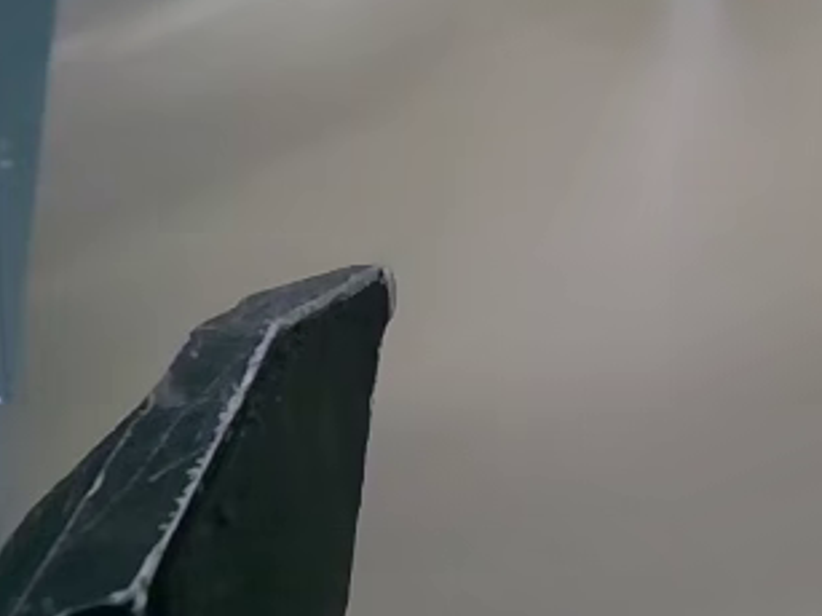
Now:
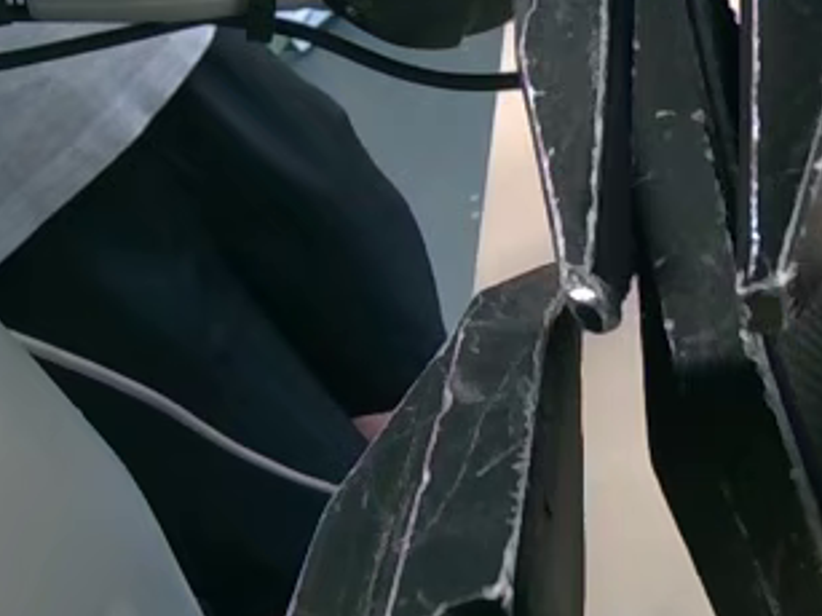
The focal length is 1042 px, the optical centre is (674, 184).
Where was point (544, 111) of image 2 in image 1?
moved
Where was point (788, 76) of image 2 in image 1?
moved
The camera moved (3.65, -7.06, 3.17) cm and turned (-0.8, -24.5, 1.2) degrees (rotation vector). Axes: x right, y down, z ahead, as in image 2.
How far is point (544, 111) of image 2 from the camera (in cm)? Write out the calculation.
Same point in image 1: it moved, so can't triangulate
Depth by eye ~ 8.2 cm
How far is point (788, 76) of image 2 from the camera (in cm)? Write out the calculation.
Same point in image 1: it moved, so can't triangulate
Depth by eye ~ 7.8 cm
